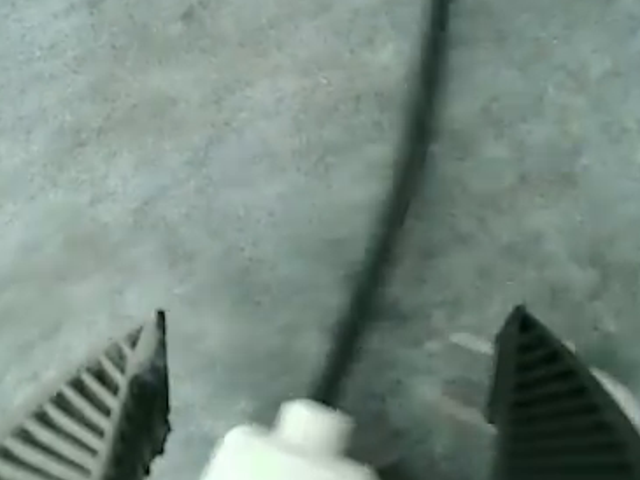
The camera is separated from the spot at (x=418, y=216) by 16.5 centimeters.
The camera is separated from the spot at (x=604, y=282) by 15.6 centimeters.
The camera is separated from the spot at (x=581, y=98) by 16.4 centimeters.
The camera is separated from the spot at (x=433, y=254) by 16.3 centimeters.
